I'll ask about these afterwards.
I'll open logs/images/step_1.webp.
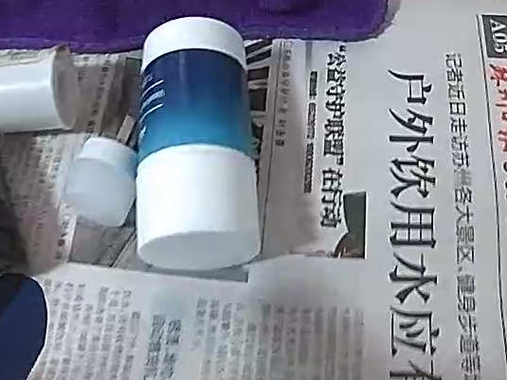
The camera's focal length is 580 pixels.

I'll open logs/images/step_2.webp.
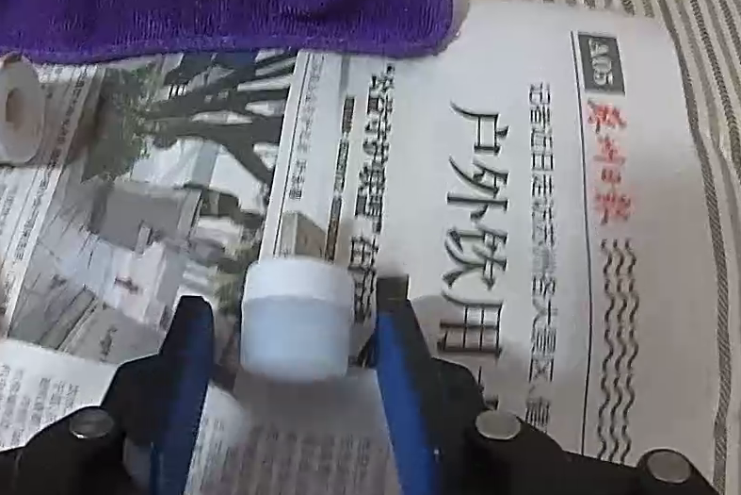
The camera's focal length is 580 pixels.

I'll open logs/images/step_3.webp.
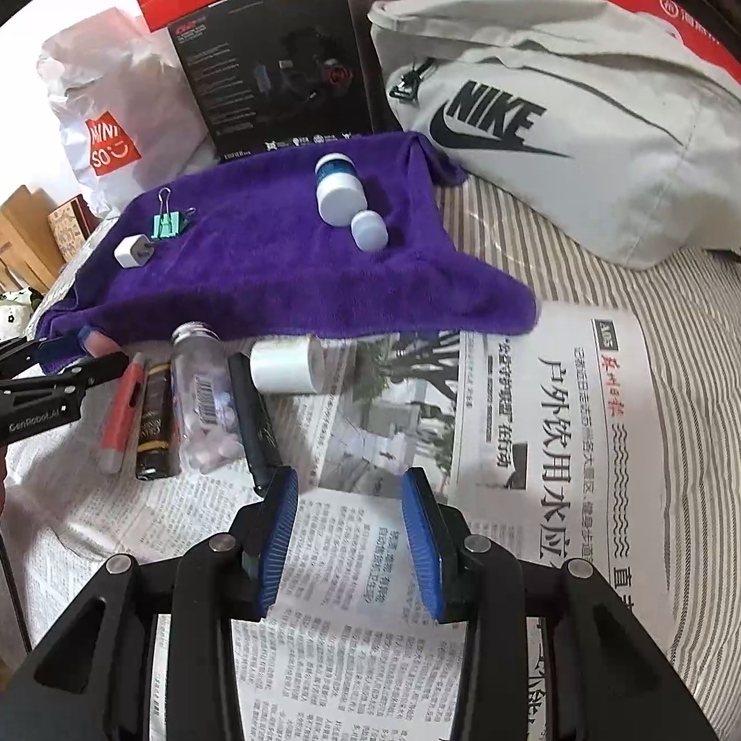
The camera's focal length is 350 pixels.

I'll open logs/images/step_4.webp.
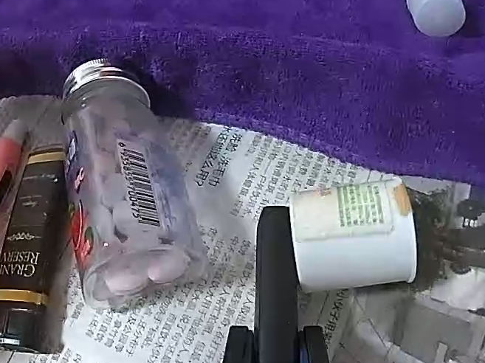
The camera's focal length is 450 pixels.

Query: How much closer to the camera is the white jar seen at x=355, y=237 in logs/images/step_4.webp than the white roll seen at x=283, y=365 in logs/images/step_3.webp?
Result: 0.049 m
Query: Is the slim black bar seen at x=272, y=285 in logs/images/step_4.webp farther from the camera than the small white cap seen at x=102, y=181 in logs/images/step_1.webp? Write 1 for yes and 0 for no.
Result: 0
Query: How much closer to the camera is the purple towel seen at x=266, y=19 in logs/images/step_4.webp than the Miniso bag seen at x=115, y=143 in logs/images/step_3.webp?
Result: 0.086 m
